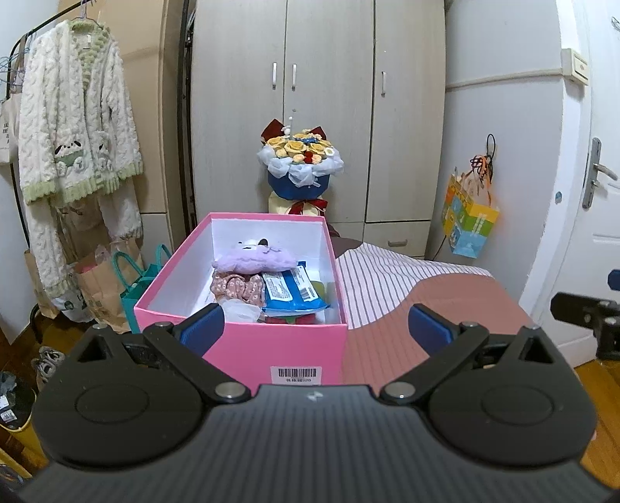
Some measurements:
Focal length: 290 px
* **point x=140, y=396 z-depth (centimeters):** 5
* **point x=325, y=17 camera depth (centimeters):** 87
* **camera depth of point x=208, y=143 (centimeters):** 100
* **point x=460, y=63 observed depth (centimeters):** 95
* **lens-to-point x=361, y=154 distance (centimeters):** 112
